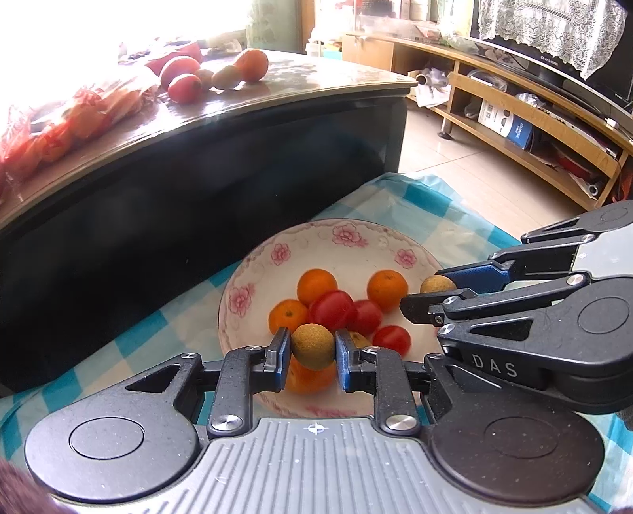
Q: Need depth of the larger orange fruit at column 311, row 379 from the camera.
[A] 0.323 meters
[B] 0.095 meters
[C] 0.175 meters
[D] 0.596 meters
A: C
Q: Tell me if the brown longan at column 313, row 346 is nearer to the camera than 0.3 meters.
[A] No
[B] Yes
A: B
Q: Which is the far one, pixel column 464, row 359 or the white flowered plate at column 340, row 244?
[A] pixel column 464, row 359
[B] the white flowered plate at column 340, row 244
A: B
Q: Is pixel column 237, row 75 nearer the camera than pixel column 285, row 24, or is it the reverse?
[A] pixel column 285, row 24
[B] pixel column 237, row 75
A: B
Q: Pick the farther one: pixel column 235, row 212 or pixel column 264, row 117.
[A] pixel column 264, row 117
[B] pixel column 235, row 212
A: B
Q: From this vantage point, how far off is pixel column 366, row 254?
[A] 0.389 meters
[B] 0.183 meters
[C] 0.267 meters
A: C
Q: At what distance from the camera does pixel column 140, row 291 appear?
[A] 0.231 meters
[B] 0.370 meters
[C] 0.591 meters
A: A
